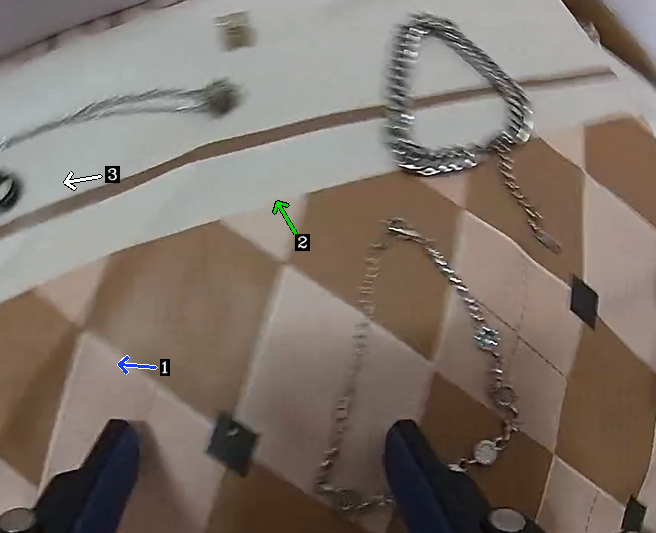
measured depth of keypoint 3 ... 13.0 cm.
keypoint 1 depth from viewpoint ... 11.8 cm.
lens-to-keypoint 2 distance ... 13.7 cm.
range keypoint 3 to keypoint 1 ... 6.1 cm.
